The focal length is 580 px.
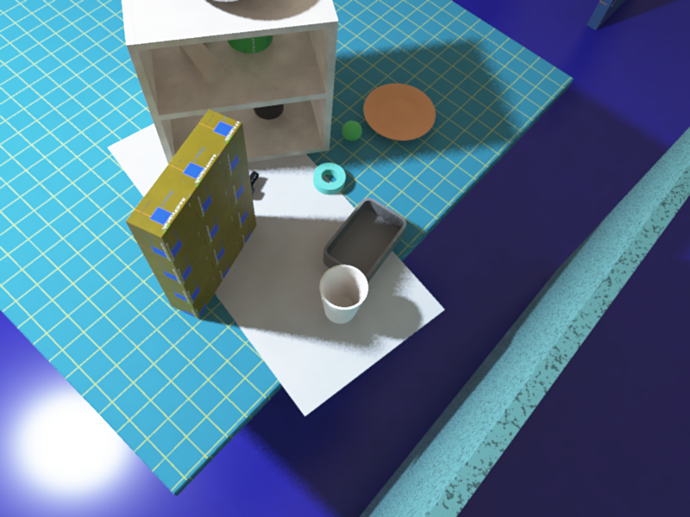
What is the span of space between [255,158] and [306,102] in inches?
6.70

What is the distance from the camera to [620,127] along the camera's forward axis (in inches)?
82.56

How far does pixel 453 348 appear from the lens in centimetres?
168.3

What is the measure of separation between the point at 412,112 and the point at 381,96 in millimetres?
73

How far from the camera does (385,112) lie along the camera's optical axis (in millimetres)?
1213

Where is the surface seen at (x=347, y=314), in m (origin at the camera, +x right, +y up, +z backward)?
(0.004, -0.092, -0.946)

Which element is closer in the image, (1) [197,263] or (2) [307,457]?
(1) [197,263]

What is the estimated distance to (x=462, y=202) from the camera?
6.262 feet

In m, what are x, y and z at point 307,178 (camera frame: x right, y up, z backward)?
(-0.073, 0.155, -1.128)

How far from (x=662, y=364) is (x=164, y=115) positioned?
1538 mm

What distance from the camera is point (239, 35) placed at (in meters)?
0.86

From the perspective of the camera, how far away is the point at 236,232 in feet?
3.23

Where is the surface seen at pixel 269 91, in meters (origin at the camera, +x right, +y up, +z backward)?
(-0.130, 0.288, -1.004)

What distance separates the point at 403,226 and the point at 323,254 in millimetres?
154

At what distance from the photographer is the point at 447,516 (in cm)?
50.5

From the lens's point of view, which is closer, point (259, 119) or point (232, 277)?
point (232, 277)

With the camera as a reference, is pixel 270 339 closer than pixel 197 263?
No

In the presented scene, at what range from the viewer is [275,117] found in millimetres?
1163

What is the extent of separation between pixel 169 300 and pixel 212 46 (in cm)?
46.0

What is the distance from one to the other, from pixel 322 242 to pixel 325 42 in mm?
345

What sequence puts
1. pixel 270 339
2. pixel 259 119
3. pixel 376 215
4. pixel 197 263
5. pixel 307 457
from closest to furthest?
1. pixel 197 263
2. pixel 270 339
3. pixel 376 215
4. pixel 259 119
5. pixel 307 457

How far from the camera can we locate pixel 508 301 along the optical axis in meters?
1.76

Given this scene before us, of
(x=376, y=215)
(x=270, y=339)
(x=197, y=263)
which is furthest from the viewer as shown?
(x=376, y=215)
